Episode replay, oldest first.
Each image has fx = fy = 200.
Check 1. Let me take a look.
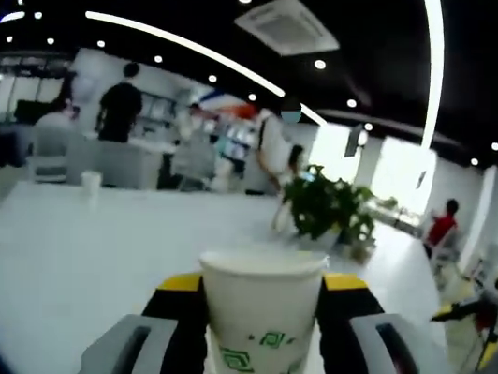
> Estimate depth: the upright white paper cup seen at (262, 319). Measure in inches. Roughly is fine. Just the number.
3
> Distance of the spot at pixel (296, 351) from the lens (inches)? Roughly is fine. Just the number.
3
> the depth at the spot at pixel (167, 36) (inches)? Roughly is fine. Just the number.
92
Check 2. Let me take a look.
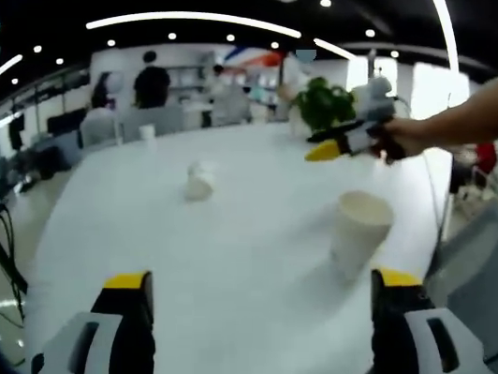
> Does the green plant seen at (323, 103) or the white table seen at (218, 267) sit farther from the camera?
green plant
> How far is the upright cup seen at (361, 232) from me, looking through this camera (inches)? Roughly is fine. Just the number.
7
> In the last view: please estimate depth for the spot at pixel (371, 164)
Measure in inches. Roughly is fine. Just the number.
25
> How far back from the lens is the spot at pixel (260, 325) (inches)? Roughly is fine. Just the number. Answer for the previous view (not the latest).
3
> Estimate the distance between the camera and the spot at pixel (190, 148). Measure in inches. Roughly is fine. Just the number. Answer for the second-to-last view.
92
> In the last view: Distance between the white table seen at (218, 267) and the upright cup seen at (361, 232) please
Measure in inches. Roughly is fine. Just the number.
7
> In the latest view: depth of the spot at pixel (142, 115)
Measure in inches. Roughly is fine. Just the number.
44
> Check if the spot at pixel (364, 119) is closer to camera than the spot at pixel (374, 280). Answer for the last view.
no
